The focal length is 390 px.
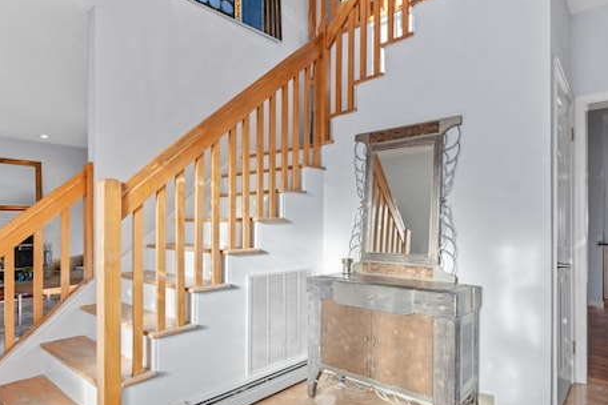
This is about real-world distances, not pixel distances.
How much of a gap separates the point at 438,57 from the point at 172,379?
249cm

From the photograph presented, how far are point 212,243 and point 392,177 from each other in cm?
126

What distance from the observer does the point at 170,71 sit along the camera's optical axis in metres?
3.14

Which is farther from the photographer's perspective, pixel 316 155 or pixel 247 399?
pixel 316 155

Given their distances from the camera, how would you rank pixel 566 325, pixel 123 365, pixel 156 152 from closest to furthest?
pixel 123 365 → pixel 566 325 → pixel 156 152

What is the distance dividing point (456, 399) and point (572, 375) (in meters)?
1.43

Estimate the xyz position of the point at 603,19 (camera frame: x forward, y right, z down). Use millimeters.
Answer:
(2660, 2084, -1271)

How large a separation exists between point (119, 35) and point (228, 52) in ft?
3.27

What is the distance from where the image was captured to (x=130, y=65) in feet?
9.46

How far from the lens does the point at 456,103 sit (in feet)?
7.86

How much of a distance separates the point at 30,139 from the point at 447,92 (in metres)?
7.28

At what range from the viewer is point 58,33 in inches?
128

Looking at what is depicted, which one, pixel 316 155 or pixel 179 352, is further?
pixel 316 155

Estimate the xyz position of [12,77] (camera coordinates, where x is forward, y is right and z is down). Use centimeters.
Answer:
(420, -304, -130)

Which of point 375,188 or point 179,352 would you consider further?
point 375,188

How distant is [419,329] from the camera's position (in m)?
2.06

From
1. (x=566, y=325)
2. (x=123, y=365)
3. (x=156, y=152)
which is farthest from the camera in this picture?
(x=156, y=152)

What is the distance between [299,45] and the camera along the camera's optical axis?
4.27m

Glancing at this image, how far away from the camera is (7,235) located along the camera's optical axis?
239 cm

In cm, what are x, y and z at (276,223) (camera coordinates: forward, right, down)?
(266, -18, 15)

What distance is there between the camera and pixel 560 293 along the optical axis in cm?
228

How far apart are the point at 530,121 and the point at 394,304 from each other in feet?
4.13

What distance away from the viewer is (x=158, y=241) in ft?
6.65
